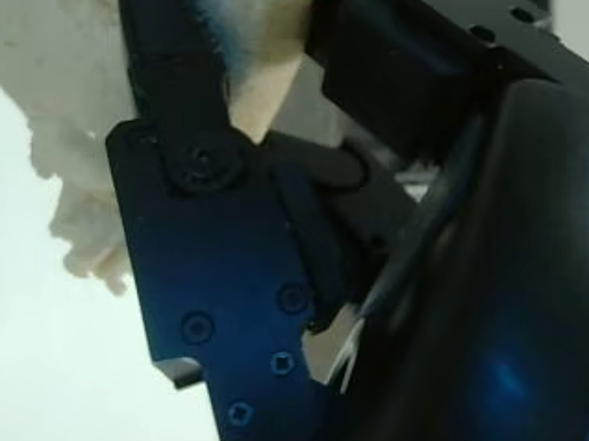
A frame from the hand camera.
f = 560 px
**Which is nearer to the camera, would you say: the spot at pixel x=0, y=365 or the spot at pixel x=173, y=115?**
spot at pixel x=173, y=115

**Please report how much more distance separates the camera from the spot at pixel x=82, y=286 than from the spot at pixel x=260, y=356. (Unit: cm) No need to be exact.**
38

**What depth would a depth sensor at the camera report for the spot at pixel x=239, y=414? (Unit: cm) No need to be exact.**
7

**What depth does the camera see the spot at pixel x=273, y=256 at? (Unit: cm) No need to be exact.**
8

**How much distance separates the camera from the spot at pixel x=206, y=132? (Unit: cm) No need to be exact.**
8

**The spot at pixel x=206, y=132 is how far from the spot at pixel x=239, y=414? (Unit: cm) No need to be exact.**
4

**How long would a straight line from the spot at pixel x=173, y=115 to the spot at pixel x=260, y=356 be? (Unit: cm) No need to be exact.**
4

